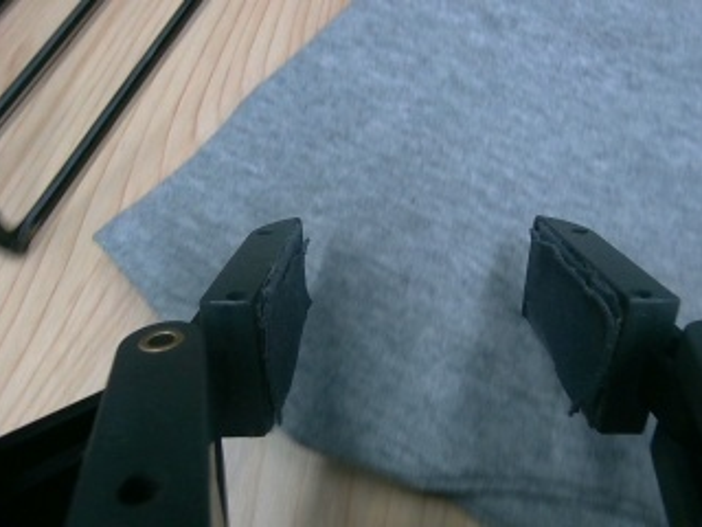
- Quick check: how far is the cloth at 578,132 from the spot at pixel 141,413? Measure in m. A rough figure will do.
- 0.12 metres
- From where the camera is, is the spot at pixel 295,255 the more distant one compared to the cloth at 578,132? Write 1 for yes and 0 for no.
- 0
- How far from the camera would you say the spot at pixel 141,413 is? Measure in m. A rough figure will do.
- 0.06 metres
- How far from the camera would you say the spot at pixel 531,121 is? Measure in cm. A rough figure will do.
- 13 centimetres
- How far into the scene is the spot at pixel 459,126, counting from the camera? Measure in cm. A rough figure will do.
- 13 centimetres
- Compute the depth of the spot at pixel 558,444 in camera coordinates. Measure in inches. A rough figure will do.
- 4 inches
